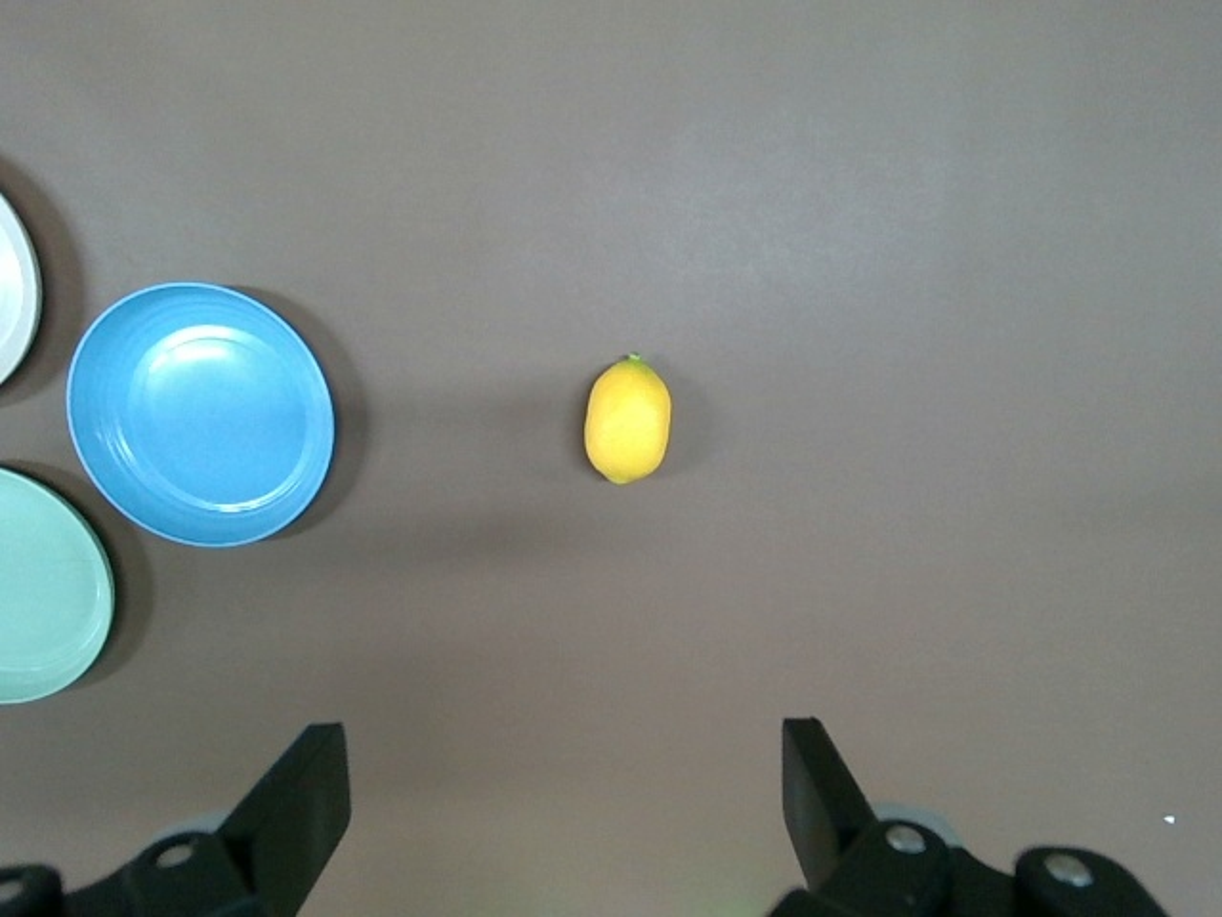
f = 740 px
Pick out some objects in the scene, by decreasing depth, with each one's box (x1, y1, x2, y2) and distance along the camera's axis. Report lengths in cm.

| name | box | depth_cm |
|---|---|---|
| mint green plate | [0, 468, 115, 703] | 59.4 |
| blue plate | [67, 283, 334, 546] | 56.5 |
| white plate | [0, 195, 42, 384] | 54.2 |
| yellow lemon | [584, 353, 672, 485] | 50.5 |

